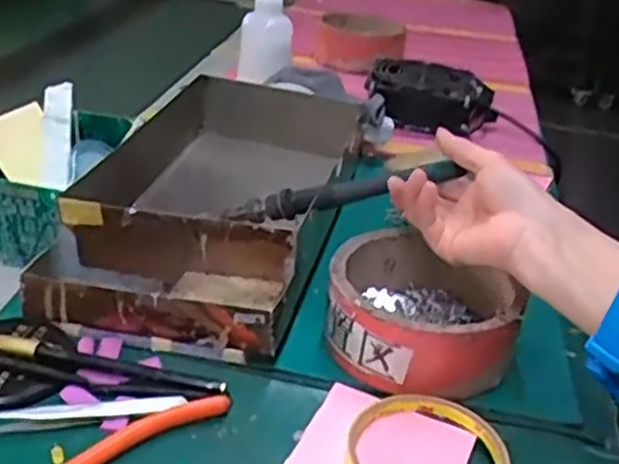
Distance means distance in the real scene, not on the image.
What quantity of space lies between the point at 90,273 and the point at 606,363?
0.322 meters

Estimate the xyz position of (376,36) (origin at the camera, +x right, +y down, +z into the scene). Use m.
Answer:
(0.087, -0.252, 0.973)

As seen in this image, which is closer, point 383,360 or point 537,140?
point 383,360

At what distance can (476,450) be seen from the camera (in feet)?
1.353

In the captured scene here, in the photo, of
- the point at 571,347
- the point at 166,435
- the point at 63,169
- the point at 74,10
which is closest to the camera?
the point at 166,435

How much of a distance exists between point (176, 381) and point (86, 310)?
0.239 feet

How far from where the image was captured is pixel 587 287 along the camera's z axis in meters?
0.402

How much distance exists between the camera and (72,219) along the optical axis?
0.487 metres

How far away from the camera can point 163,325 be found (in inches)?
17.97

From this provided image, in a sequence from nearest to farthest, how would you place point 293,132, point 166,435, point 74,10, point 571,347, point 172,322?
point 166,435 → point 172,322 → point 571,347 → point 293,132 → point 74,10

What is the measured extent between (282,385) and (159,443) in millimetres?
80

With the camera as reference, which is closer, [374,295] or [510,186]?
[510,186]

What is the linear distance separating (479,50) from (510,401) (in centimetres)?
76.2

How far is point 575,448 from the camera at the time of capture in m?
0.426

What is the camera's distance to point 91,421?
414mm

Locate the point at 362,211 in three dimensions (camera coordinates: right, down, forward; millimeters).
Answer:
(45, -18, 645)

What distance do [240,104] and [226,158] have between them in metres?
0.053

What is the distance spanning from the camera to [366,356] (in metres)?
0.444

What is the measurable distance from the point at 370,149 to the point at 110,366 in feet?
1.282

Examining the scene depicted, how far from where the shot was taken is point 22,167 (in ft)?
1.757

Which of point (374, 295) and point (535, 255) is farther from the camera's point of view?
point (374, 295)

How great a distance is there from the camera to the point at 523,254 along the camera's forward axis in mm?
418

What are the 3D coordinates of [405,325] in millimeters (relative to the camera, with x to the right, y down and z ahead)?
(54, 53, 425)
